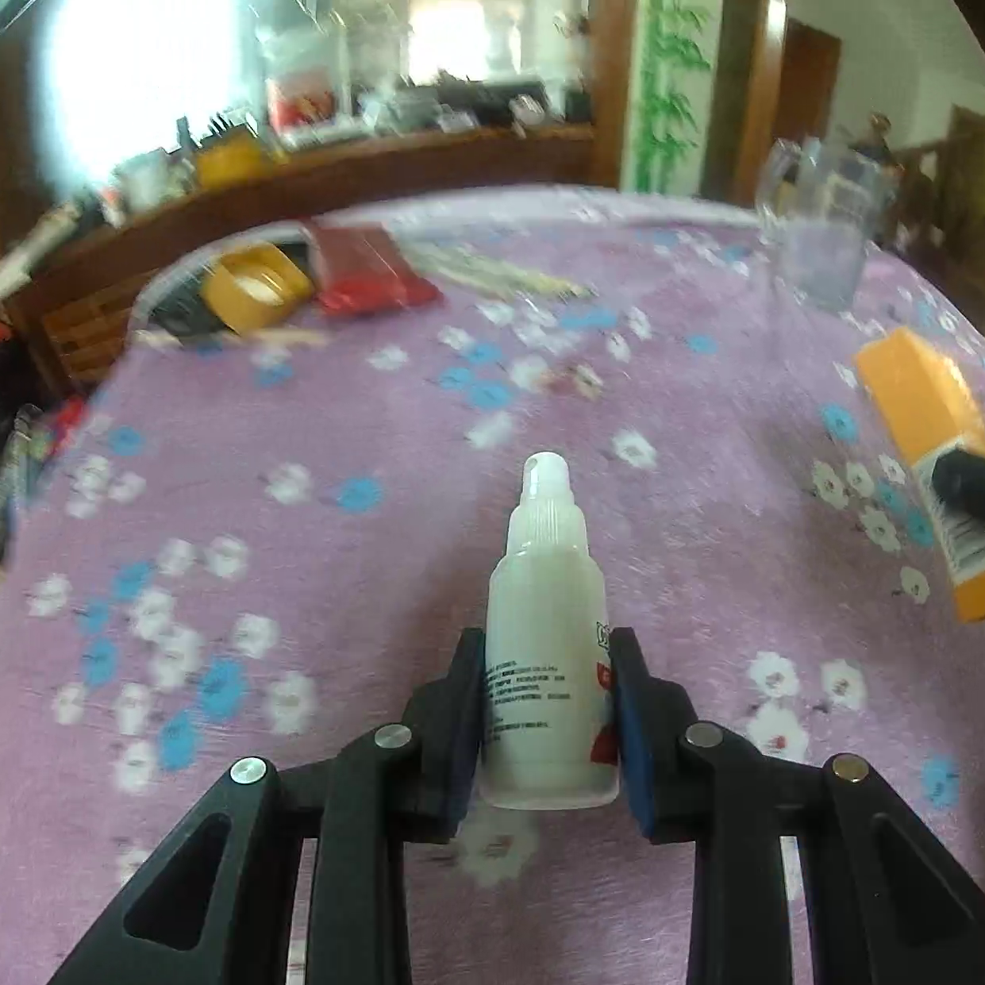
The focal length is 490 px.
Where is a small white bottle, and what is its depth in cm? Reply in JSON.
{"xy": [548, 636], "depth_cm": 10.2}
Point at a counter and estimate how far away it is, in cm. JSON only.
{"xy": [363, 429], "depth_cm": 22.1}
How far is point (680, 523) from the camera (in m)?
0.192
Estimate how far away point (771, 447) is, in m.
0.226
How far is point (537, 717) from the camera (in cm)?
9.1
